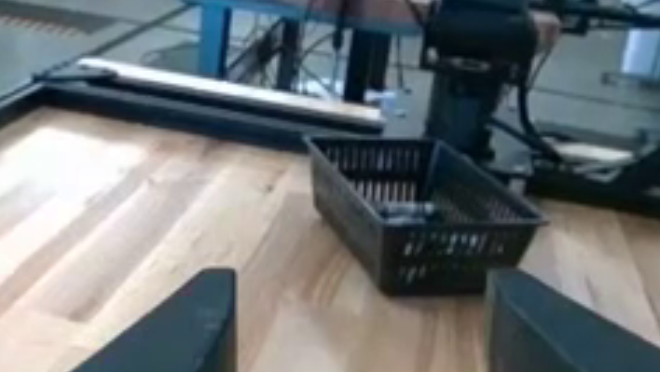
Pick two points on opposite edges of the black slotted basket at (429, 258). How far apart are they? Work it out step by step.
True span ≈ 14.8 cm
Opposite edges: (323, 215), (544, 221)
Apparent span = √((544 - 323)² + (221 - 215)²) = 221 px
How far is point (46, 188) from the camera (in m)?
0.635
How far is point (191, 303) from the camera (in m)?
0.092
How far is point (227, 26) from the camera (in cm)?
186.8
